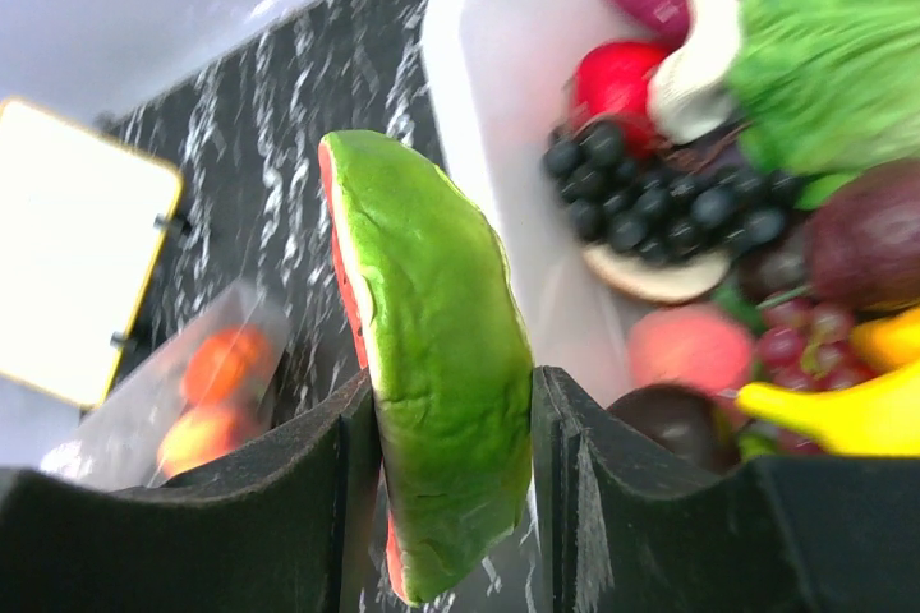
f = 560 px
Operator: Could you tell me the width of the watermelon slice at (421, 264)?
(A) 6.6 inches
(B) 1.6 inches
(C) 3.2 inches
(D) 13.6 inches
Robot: (B)
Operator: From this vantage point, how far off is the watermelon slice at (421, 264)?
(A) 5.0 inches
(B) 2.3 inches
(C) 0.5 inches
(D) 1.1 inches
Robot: (A)
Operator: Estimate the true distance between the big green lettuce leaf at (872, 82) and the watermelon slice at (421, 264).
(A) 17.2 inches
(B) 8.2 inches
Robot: (B)
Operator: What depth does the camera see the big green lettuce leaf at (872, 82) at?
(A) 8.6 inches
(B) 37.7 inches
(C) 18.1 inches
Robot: (A)
